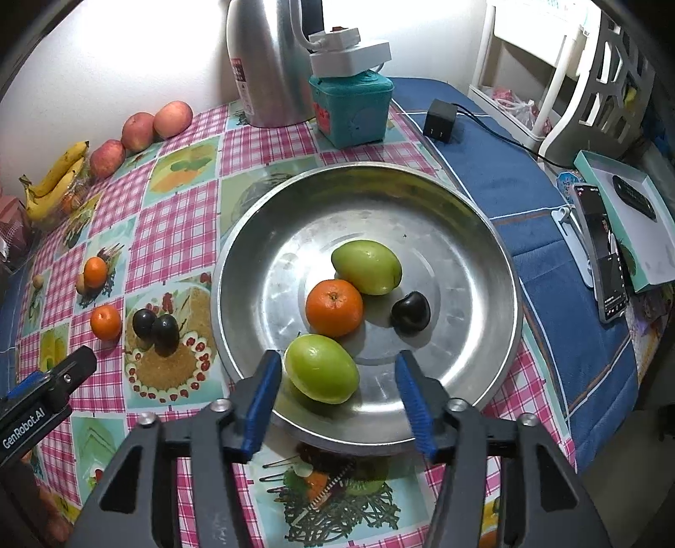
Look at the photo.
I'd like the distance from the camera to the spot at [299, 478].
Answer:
142 mm.
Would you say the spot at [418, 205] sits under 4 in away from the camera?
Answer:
No.
